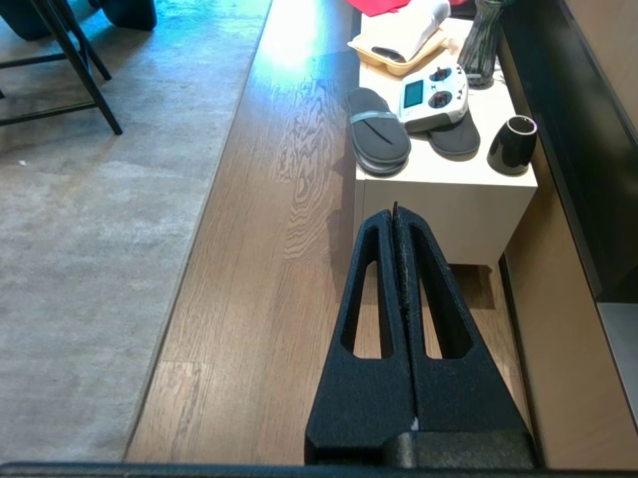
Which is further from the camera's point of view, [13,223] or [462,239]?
[13,223]

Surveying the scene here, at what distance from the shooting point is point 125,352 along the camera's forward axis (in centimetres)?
109.3

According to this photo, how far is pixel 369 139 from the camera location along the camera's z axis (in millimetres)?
889

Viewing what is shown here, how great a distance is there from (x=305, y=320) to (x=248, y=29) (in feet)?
5.09

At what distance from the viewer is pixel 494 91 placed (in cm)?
104.9

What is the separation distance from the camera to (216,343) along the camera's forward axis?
109.8 cm

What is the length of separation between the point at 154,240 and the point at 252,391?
0.56 m

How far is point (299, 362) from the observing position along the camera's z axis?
1.06 m

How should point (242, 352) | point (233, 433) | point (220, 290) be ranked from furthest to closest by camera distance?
point (220, 290)
point (242, 352)
point (233, 433)

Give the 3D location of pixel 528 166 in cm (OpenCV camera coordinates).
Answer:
(45.9, -16.0, 89.0)

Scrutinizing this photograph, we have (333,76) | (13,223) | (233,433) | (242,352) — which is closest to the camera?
(233,433)

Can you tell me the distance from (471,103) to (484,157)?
0.647 ft

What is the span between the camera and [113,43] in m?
1.98

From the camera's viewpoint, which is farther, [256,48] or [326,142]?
[256,48]

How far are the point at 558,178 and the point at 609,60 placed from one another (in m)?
0.25

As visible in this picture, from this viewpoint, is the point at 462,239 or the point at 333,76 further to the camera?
the point at 333,76

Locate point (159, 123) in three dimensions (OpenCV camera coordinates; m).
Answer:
(-0.588, -0.430, 1.630)

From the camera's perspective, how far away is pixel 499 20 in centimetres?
95.8

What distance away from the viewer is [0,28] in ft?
6.80

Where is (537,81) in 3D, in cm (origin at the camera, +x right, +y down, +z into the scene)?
(54.0, -38.9, 99.8)

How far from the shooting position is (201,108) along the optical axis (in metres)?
1.68

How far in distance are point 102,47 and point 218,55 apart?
52.1cm

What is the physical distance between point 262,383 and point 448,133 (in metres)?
0.72
